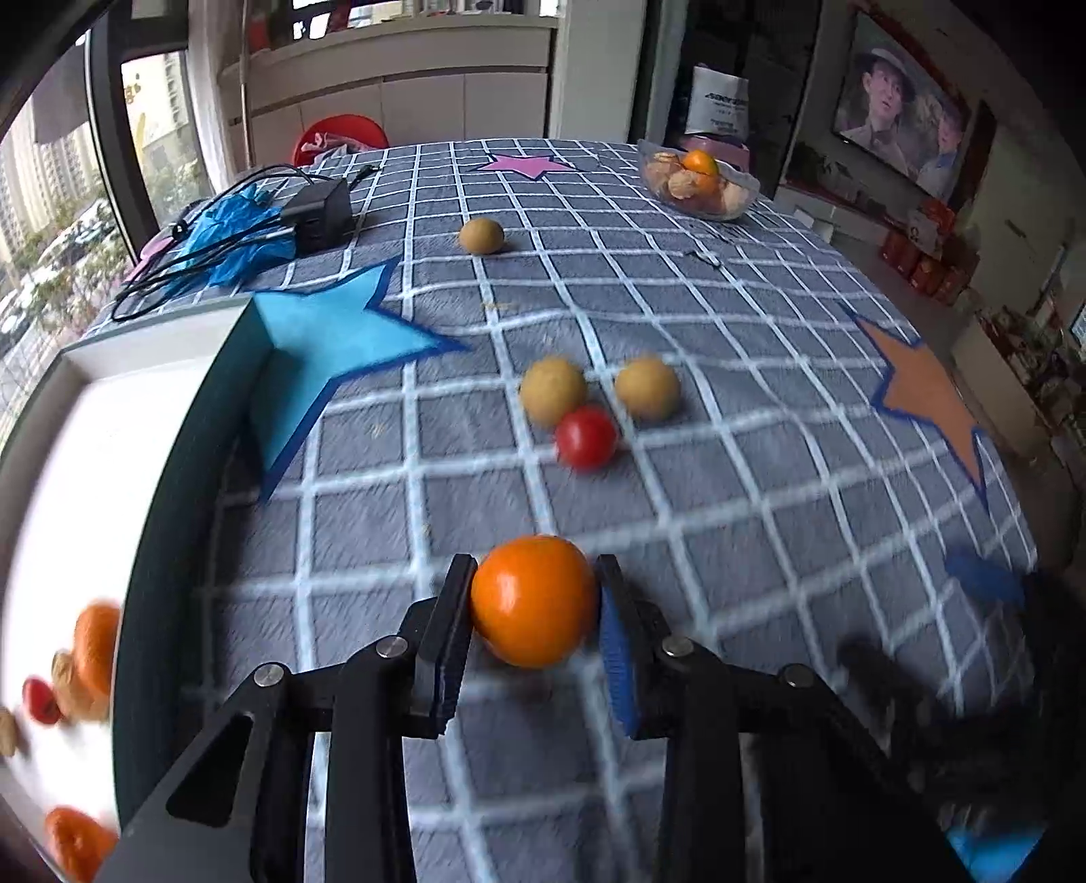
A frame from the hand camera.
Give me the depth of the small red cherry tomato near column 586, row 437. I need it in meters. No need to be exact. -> The estimated depth of the small red cherry tomato near column 586, row 437 from the camera is 0.14 meters.
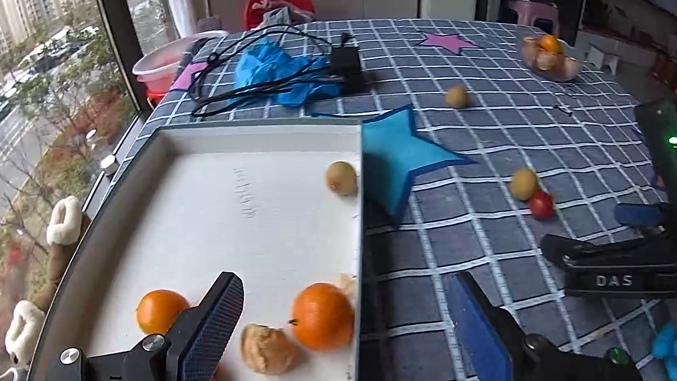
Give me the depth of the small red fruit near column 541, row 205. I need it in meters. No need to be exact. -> The estimated depth of the small red fruit near column 541, row 205 from the camera is 0.22 meters.
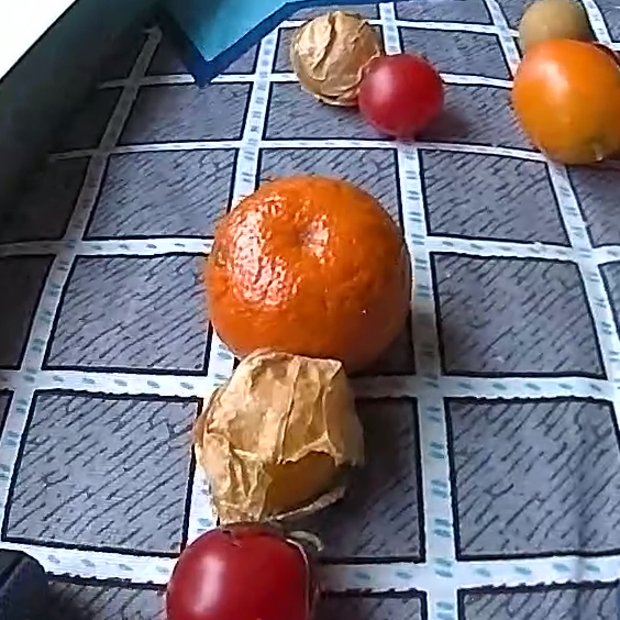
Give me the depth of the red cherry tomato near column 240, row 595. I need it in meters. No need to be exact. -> The estimated depth of the red cherry tomato near column 240, row 595 from the camera is 0.09 meters.
